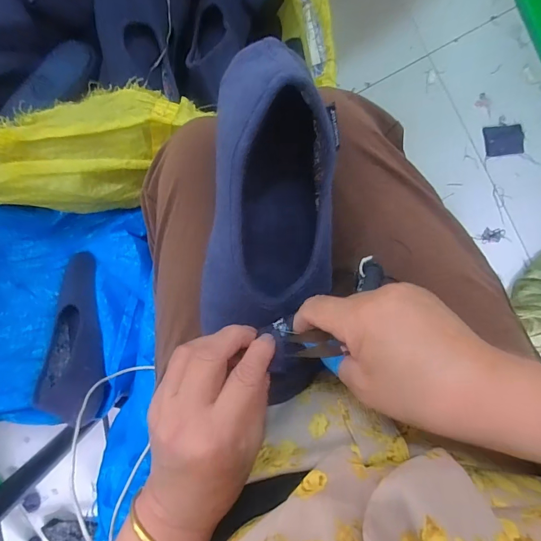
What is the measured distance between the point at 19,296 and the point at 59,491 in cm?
49.4

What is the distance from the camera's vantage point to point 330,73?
0.493 metres

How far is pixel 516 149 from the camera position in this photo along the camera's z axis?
77.0 centimetres

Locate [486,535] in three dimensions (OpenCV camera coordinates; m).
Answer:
(0.085, 0.104, 0.145)

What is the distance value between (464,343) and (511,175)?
741 millimetres

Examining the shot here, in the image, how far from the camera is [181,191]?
0.301 meters

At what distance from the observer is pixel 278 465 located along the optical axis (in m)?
0.245

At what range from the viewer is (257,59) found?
234mm

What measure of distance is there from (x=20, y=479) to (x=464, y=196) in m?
0.882

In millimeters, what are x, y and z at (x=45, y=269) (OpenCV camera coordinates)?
(-380, -1, 620)

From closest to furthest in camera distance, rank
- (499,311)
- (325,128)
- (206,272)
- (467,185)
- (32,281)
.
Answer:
(325,128), (206,272), (499,311), (32,281), (467,185)

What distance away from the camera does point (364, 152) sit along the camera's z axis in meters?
0.295

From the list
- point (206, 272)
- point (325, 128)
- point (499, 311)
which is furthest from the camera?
point (499, 311)

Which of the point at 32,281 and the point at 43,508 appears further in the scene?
the point at 43,508

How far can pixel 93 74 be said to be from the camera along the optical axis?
557 mm

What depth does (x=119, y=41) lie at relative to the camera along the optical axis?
0.513m

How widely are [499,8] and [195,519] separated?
101.1 cm

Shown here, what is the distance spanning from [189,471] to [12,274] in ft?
1.802

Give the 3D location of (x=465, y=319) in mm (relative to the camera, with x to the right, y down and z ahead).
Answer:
(157, 39, 297)

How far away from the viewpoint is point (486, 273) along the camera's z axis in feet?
1.045

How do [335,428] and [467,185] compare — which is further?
[467,185]

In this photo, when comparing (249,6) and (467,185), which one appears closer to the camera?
(249,6)

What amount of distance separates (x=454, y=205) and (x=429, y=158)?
0.374ft
